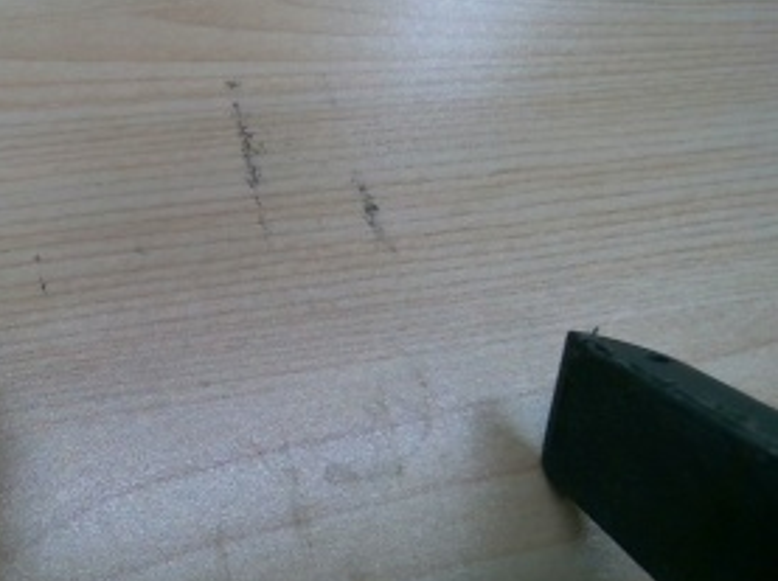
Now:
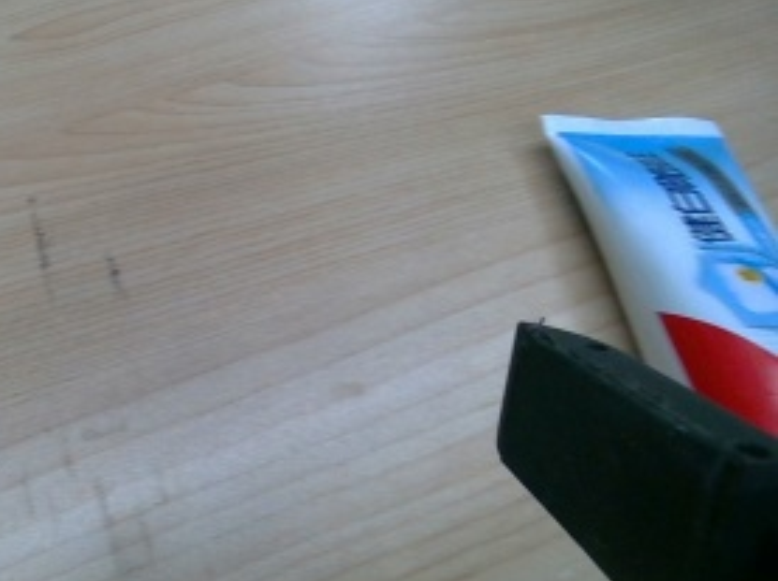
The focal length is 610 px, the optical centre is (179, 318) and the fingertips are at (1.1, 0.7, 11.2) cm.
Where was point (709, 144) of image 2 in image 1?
out of view
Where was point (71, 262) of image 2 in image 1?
[298, 182]
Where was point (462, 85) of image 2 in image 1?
out of view
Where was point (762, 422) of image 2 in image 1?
out of view
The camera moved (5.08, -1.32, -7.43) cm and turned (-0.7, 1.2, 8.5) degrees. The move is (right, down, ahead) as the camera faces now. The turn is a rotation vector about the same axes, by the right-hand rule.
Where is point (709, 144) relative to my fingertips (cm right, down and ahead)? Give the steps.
Same point in image 1: out of view, so can't triangulate
Depth: about 19.1 cm
Right of the camera: about 16.8 cm
Down from the camera: about -5.5 cm
From the fingertips = (right, down, depth) - fingertips = (16.8, -5.5, 19.1) - (1.1, 0.7, 11.2) = (15.7, -6.2, 7.9) cm
Between the fingers? no
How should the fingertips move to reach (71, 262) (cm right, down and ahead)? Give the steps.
Same point in image 1: (298, 182)
Lens distortion: small
With the camera's turn undone = (298, 182) rotated by (0.7, -1.2, -8.5) degrees = (263, 160)
Parallax in x = 263 - 71 = 192 px
Pixels from centre = 263 - 179 = 84 px
Depth = (focal length * move right - pixels from centre * move ahead) / parallax = (610 * 5.08 - 84 * (-7.43)) / 192 = (3098.8 - (-624.12)) / 192 = 3722.92 / 192 = 19.4 cm
Right of the camera = (x - centre x) * depth / focal length = (71 - 179) * 19.4 / 610 = -3.4 cm
Down from the camera = (y - centre y) * depth / focal length = (262 - 318) * 19.4 / 610 = -1.8 cm
From the fingertips = (right, down, depth) - fingertips = (-3.4, -1.8, 19.4) - (1.1, 0.7, 11.2) = (-4.5, -2.5, 8.2) cm
Between the fingers? no
